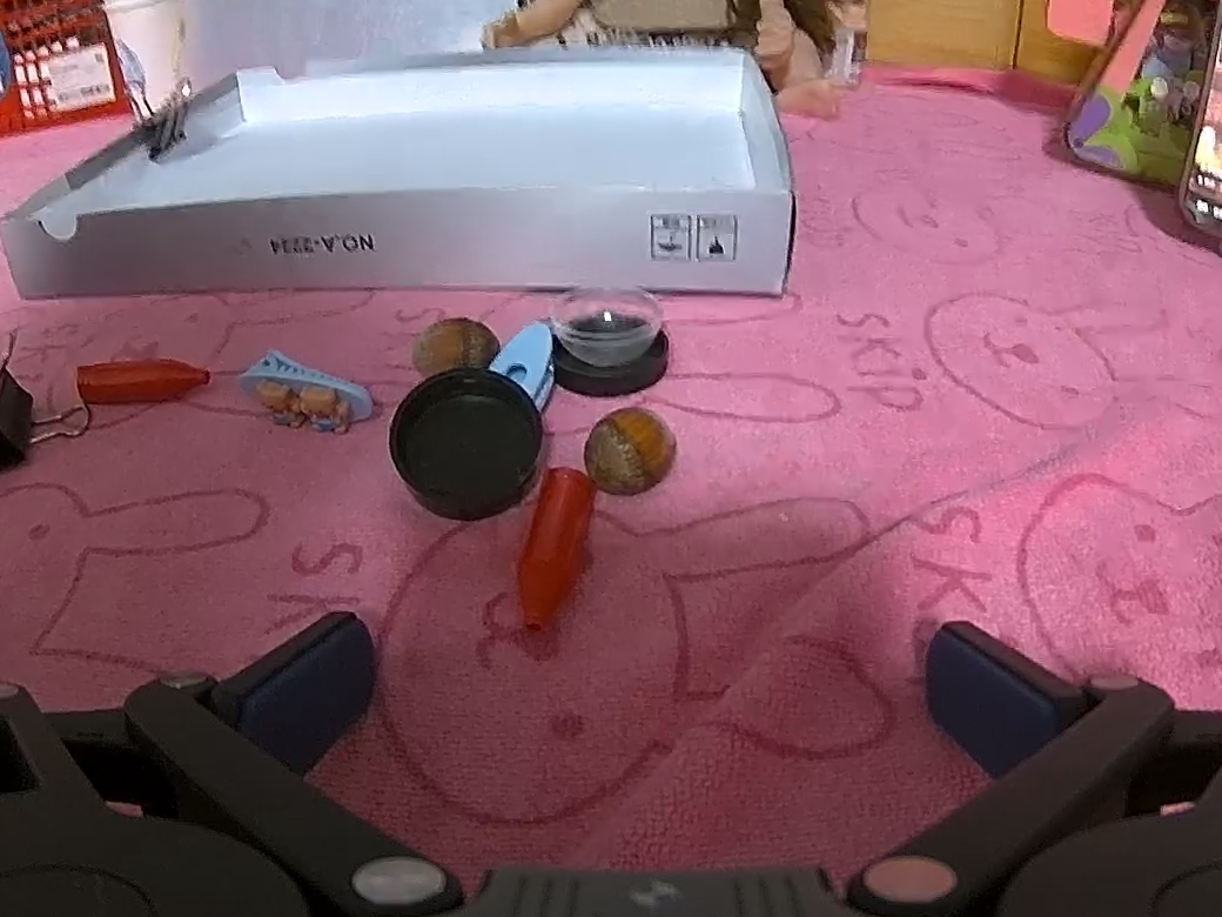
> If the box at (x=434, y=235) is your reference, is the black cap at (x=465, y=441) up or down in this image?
Down
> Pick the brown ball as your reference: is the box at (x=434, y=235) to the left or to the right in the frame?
Left
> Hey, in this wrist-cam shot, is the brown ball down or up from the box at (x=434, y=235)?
Down
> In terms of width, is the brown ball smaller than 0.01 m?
Nope
